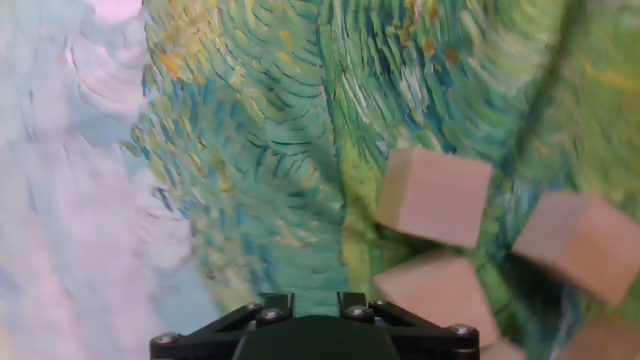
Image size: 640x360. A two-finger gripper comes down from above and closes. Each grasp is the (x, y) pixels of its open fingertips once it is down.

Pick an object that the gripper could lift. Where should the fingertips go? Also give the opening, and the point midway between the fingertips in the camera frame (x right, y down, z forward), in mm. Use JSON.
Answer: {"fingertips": [[399, 241], [459, 150]], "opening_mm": 83, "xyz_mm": [81, 15, 341]}

